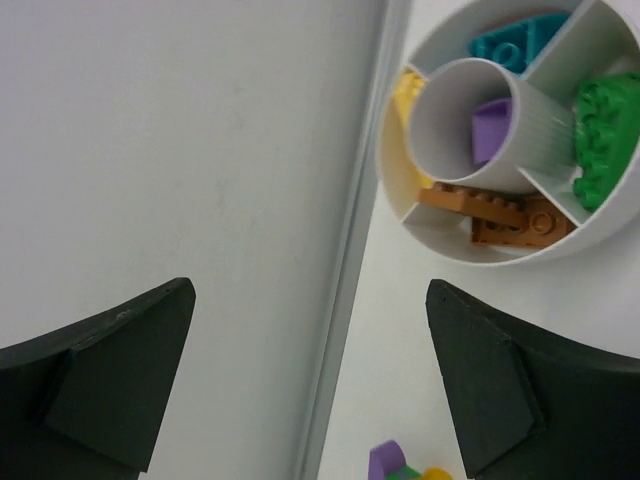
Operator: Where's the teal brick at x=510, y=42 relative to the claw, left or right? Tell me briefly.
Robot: That's right.
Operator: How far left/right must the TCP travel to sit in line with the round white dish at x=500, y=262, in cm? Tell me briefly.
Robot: Probably 10.1 centimeters to the right.
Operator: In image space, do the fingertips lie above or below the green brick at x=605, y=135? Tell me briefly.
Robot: In the image, the fingertips are below the green brick at x=605, y=135.
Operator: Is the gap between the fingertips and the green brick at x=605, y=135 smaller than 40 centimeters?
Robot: Yes
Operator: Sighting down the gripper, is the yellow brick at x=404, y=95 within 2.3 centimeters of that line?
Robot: No
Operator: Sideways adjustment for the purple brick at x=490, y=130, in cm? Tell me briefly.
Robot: Looks like 10.2 centimeters to the right.
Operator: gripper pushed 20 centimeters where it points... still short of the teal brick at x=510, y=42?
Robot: No
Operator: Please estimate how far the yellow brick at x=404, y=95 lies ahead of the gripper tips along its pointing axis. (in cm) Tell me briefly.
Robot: 13.7 centimeters from the fingertips.
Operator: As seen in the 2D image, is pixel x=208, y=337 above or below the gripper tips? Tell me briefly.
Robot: In the 2D image, pixel x=208, y=337 is below the gripper tips.
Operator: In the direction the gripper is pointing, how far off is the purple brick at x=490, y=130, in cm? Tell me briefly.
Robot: 11.0 centimeters in the pointing direction.
